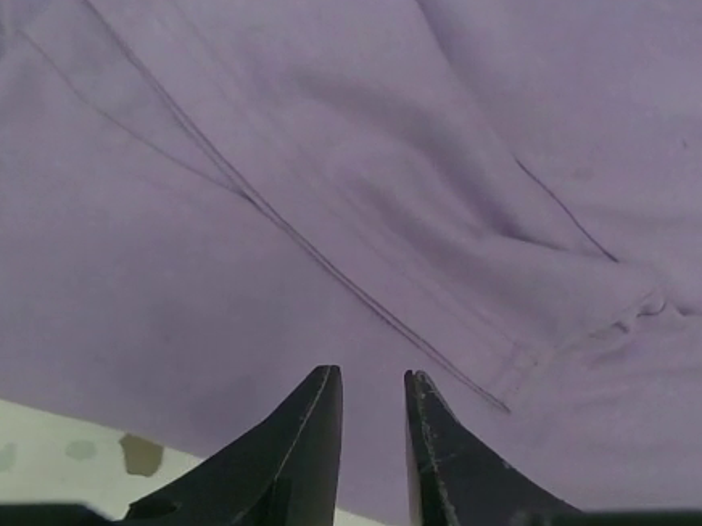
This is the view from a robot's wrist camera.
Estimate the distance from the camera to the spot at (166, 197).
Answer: The spot at (166, 197) sits about 0.210m away.
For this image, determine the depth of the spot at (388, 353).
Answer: 0.220m, roughly.
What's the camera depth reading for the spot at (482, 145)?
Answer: The depth is 0.214m.
